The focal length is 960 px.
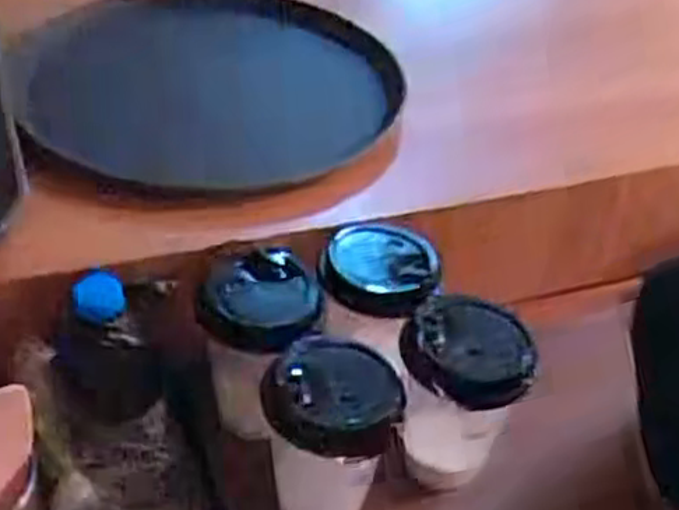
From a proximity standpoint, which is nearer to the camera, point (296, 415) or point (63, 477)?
point (296, 415)

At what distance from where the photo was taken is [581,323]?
0.81 metres

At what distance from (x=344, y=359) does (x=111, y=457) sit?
19.6 cm

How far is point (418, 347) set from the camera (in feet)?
2.01

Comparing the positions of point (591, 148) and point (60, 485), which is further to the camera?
point (591, 148)

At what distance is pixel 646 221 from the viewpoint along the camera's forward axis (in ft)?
2.81

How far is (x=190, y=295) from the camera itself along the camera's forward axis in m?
0.63

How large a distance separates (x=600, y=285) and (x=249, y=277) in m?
0.35

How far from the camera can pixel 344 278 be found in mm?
664

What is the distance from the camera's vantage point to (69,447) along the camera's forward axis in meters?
0.66

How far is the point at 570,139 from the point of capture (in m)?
0.95

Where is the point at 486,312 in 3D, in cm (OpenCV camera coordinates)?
(9.5, 3.7, 63.9)

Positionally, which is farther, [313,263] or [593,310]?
[593,310]

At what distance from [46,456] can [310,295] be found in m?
0.22

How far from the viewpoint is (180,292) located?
63.2cm

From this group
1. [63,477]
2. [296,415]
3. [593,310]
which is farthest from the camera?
[593,310]

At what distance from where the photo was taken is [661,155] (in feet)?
3.32

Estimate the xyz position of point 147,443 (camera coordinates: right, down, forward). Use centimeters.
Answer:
(-13.7, 13.5, 67.6)

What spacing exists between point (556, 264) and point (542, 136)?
0.491ft

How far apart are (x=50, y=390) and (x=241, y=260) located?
0.16 metres

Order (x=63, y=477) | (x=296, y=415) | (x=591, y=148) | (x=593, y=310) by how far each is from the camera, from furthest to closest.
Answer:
1. (x=591, y=148)
2. (x=593, y=310)
3. (x=63, y=477)
4. (x=296, y=415)

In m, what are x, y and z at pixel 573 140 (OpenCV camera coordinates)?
(0.223, -0.110, 0.952)

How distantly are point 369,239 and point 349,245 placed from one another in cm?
1.6
